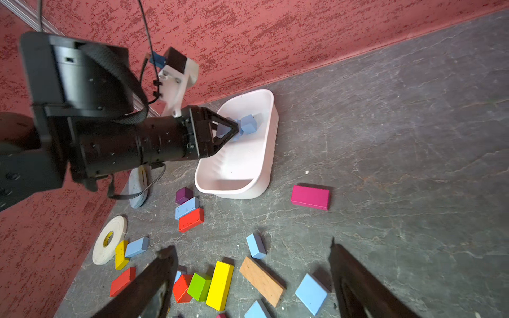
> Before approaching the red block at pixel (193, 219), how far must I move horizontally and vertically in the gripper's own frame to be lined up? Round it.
Left by 13 cm, down by 21 cm
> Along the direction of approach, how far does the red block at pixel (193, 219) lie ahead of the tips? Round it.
About 23 cm
